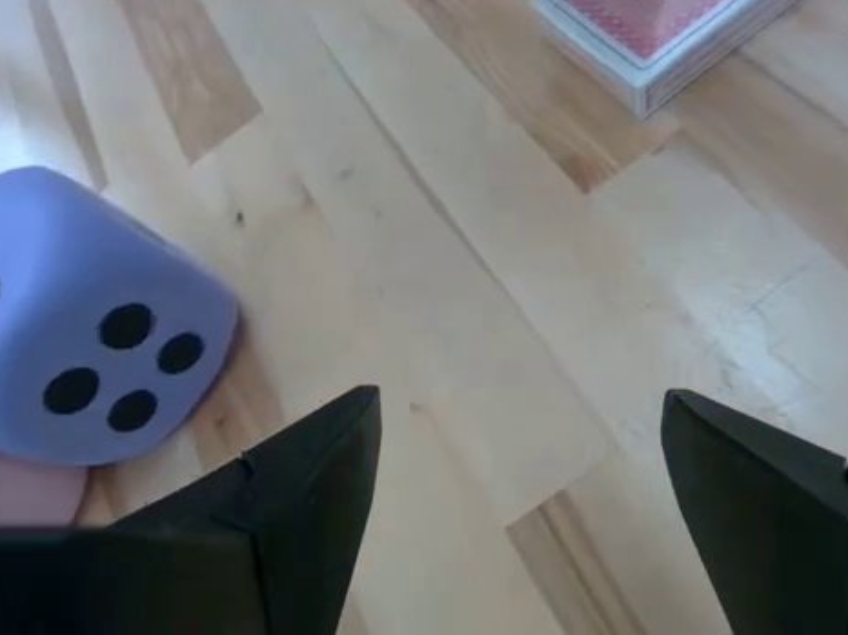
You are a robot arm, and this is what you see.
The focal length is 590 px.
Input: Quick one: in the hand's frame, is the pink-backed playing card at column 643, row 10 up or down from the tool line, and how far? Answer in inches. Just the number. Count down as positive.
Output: -3.4
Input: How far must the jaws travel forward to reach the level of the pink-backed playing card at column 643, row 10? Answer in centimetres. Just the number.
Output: 17.0
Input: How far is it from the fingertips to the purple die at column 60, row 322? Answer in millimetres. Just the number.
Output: 150
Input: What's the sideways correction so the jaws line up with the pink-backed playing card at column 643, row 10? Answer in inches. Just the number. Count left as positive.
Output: -2.4
